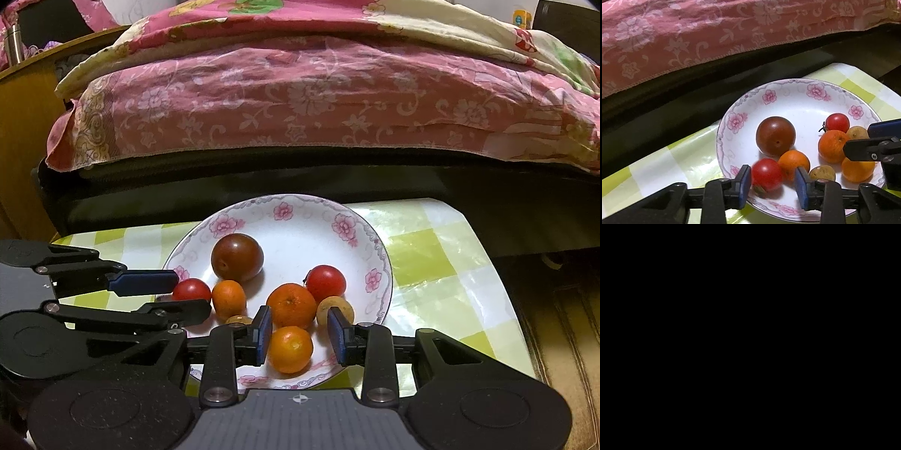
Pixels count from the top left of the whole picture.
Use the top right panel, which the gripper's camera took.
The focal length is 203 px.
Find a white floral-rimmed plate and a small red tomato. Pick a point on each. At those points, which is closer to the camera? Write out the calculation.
White floral-rimmed plate: pixel (727, 130), depth ≈ 21.0 cm
Small red tomato: pixel (766, 175), depth ≈ 16.1 cm
Depths: 16.1 < 21.0
Closer to the camera: small red tomato
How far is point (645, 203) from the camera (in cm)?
7.1
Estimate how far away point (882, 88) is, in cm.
29.8
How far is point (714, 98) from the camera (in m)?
0.242
